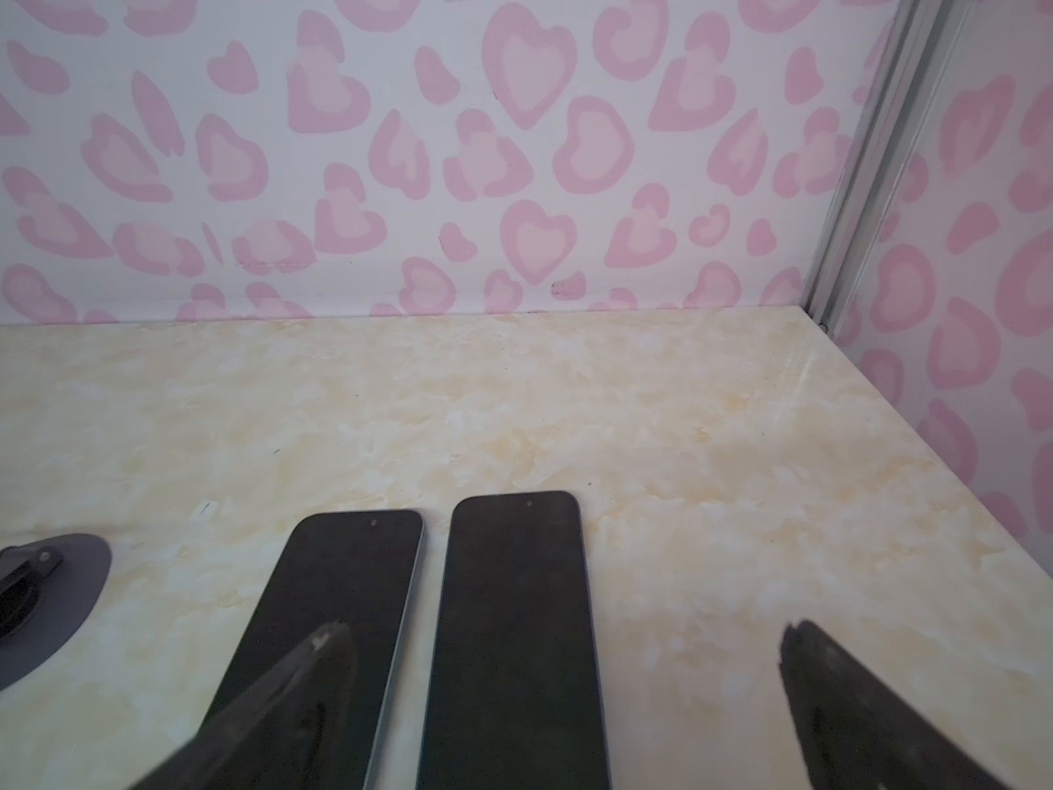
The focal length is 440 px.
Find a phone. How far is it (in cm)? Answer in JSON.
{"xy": [513, 725], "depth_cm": 17.3}
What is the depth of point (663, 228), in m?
0.430
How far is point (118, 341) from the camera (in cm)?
39.3
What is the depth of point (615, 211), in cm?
41.8
